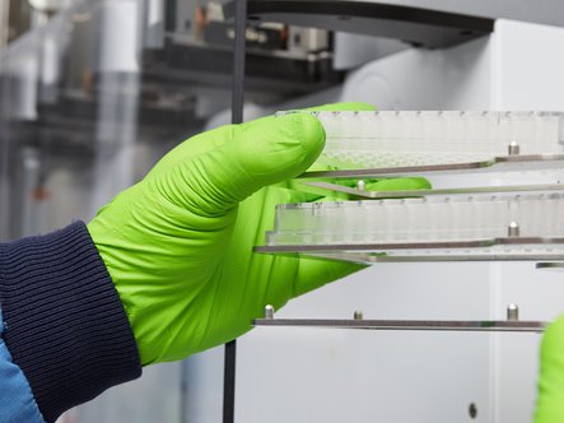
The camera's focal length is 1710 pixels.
### If you measured straight from the green nitrile glove at [213, 236] to the stacked microplate at [476, 189] with a ruler, what would you get?
Looks like 4.2 in.

### The green nitrile glove at [213, 236] is how far from the camera?
That's 25.7 in.

### Find the distance between the stacked microplate at [476, 189] and the camera.
It's about 24.2 in away.

